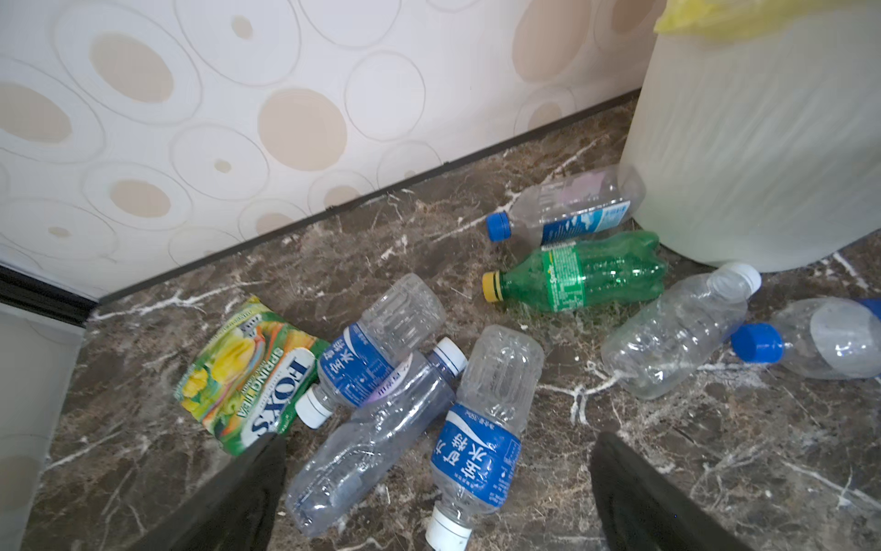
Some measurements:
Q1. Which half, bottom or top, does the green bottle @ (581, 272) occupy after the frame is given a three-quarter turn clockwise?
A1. Top.

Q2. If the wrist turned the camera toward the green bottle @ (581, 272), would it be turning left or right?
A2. Right.

